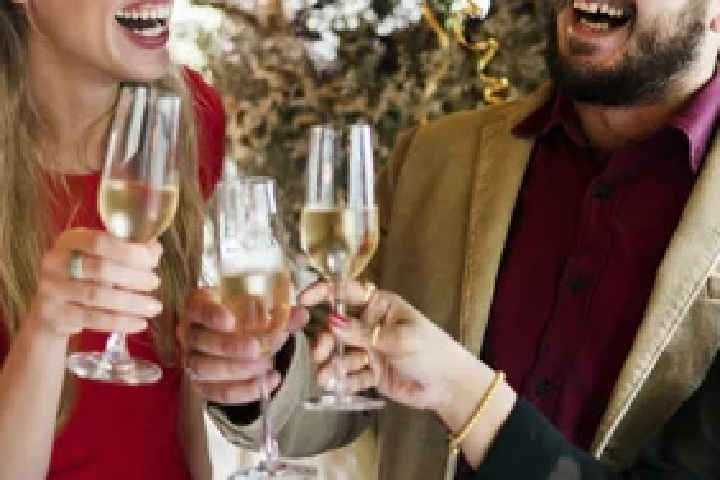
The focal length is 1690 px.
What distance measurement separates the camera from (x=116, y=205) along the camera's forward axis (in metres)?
1.65

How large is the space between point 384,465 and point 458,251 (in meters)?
0.29

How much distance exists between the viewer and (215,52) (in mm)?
3574

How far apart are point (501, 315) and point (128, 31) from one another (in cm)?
57

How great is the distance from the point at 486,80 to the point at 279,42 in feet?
1.42

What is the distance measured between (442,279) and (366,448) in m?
1.14

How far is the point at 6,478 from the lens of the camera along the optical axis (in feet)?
6.03

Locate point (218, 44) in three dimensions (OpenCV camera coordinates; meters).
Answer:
(-0.30, -0.41, 3.59)

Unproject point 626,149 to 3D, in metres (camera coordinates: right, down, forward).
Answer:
(0.33, -0.11, 2.09)

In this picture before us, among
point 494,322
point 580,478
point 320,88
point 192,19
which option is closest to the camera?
point 580,478

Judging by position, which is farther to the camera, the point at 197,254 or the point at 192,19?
the point at 192,19

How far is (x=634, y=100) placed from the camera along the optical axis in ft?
6.91

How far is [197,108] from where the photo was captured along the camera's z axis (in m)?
2.34

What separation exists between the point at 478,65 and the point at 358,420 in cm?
142

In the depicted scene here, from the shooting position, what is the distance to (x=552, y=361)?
200cm

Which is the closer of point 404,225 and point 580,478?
point 580,478

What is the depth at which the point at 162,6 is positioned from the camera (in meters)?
2.07

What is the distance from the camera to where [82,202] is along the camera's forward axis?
2.11 meters

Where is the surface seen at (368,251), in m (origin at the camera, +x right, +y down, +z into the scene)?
(0.01, 0.01, 1.80)

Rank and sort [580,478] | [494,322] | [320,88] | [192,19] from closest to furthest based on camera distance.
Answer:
[580,478] < [494,322] < [320,88] < [192,19]

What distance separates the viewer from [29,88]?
7.03 feet

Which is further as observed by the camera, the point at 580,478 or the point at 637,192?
the point at 637,192

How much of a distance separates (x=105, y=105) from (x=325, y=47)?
54.1 inches
